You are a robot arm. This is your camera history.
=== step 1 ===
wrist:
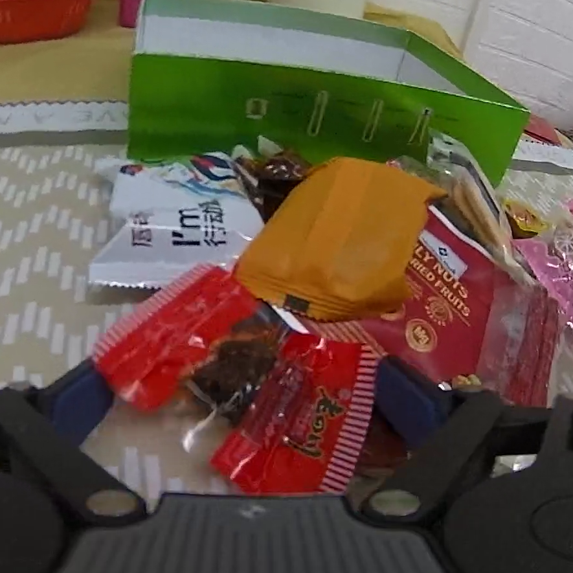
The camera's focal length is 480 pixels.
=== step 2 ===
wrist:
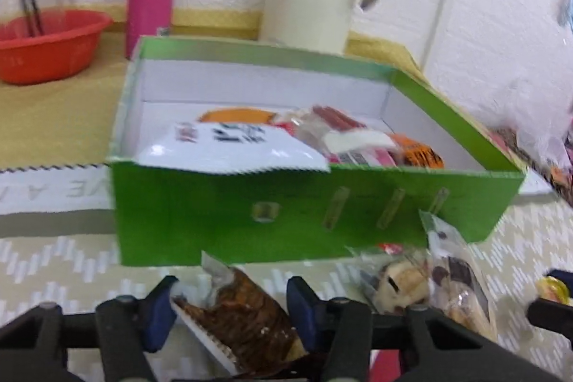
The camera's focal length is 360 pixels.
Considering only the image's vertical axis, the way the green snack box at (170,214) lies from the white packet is down.
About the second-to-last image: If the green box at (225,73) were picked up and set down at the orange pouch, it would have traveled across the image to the right.
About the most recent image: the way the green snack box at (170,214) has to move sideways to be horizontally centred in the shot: right.
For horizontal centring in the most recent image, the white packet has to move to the right.
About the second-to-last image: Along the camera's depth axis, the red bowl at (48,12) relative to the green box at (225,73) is farther.
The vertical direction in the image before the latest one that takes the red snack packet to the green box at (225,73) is up.
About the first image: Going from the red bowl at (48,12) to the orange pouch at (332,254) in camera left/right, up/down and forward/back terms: 25.0 centimeters right, 25.1 centimeters down and 25.4 centimeters back.
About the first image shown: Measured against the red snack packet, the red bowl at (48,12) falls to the left in the image.
